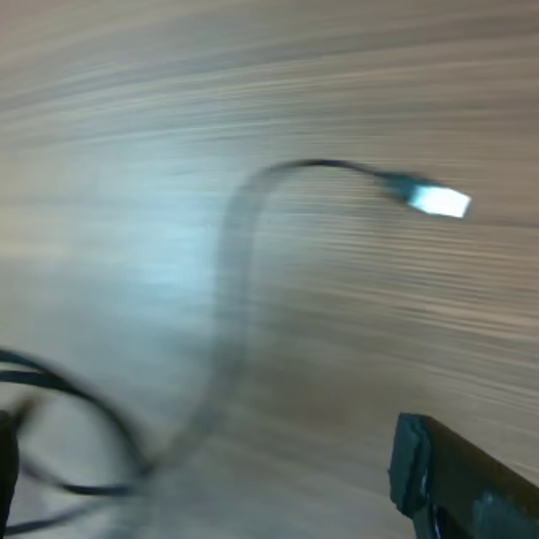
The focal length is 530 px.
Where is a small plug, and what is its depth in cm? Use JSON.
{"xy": [436, 199], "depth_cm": 26.4}
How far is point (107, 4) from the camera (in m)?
0.45
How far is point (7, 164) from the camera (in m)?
0.47
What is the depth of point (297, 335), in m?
0.28
